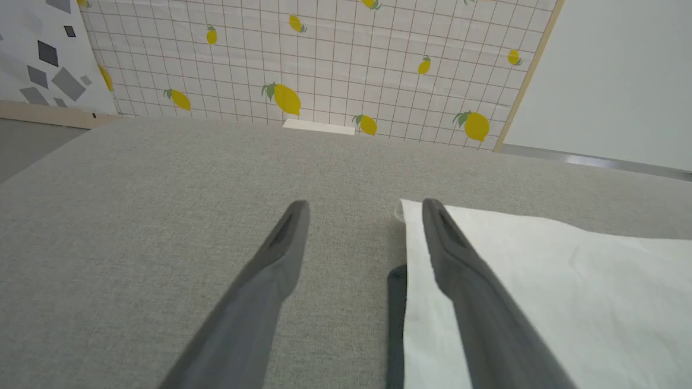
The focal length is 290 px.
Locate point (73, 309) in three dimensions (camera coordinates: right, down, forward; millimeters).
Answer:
(-175, 74, 185)

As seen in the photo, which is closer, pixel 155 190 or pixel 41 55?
pixel 155 190

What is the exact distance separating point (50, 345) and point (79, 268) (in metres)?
0.058

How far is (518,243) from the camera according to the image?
0.255 metres

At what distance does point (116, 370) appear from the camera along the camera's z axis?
0.162m

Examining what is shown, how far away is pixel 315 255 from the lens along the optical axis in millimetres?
232

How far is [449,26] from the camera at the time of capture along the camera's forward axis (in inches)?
29.32

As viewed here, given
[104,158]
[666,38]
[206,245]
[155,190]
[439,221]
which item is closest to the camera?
[439,221]

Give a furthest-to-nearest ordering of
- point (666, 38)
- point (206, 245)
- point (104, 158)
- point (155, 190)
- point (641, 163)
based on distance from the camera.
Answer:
1. point (641, 163)
2. point (666, 38)
3. point (104, 158)
4. point (155, 190)
5. point (206, 245)

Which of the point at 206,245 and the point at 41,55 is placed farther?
the point at 41,55

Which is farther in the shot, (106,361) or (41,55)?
(41,55)

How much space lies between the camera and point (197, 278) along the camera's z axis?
21.0 centimetres

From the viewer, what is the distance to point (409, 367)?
175 mm

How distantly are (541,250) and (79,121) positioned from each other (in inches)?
54.70

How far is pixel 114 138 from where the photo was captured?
37.0 centimetres

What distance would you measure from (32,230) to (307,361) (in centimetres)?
24.8

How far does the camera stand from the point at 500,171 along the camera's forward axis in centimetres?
36.9

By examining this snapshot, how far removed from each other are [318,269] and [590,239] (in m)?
0.260

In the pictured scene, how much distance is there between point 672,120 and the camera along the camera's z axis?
3.280 feet

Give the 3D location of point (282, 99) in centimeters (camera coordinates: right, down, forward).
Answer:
(-19.7, -29.6, 91.0)

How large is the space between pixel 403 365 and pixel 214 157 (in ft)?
0.950

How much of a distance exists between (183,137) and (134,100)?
789 mm

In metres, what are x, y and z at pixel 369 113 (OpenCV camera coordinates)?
(0.074, -0.255, 0.911)
